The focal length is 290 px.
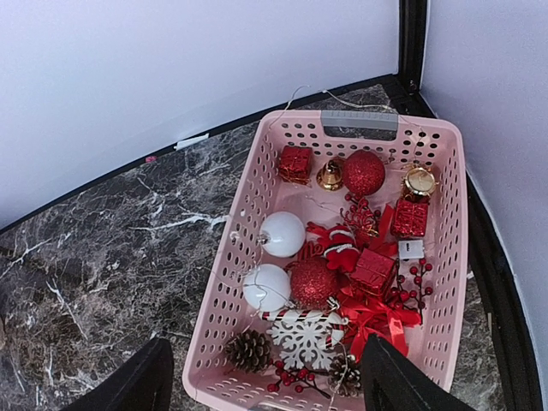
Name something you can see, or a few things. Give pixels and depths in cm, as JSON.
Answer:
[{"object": "snowflake", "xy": [304, 336], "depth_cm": 27.3}, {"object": "basket", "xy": [360, 121], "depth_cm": 27.7}]

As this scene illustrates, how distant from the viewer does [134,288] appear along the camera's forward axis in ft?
1.20

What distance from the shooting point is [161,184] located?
0.43 metres

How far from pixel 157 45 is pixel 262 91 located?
172mm

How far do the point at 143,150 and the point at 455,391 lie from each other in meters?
0.57

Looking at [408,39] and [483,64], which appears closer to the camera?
[483,64]

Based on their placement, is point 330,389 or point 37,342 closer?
point 330,389

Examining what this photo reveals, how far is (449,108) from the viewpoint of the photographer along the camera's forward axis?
34.4cm

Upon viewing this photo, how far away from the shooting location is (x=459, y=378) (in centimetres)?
21.3

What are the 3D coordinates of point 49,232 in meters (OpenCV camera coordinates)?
(-0.437, 0.053, 0.479)

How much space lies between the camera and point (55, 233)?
1.546ft

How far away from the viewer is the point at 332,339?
0.26m

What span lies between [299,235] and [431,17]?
0.34 metres

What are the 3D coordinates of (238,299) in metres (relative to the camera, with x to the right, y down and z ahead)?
(-0.028, 0.095, 0.289)

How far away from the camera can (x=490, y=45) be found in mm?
207

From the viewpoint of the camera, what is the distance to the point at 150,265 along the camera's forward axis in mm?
373

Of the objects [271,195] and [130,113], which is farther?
[130,113]

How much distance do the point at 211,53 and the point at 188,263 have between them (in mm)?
278
